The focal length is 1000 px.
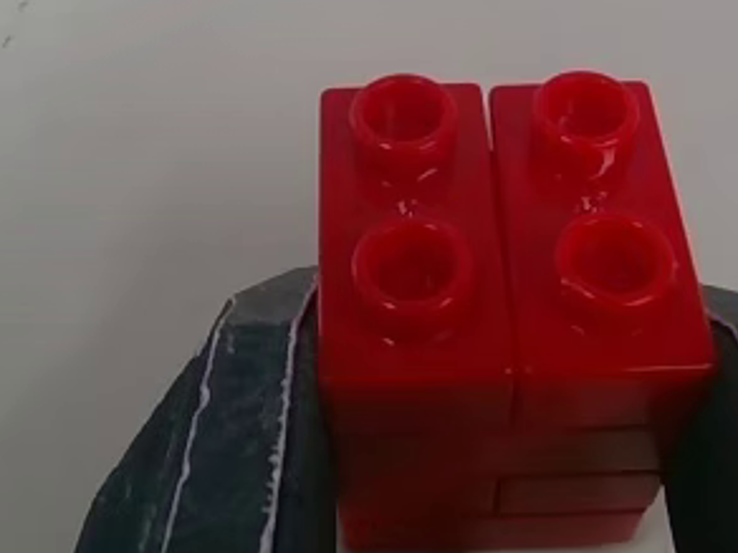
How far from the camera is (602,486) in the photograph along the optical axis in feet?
0.30

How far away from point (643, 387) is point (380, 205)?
0.083 feet

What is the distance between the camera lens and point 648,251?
0.08m

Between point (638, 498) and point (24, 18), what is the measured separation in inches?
4.76

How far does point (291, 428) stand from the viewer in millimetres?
70

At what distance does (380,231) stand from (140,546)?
28mm

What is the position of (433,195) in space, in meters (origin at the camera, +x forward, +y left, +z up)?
(0.083, -0.006, 0.007)

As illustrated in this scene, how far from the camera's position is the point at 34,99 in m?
0.15

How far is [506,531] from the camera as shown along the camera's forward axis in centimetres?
10.1

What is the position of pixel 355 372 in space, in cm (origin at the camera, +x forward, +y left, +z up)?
(7.5, 0.1, -0.7)

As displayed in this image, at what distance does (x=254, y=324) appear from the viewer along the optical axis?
81 mm

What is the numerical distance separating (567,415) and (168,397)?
3.0cm

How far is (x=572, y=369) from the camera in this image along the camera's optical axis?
0.07 m

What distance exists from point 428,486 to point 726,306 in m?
0.03

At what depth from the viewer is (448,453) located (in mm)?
85

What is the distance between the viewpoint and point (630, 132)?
3.15 inches

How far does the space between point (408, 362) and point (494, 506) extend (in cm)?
2.7

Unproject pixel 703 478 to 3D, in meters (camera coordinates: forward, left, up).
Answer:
(0.080, -0.027, -0.016)
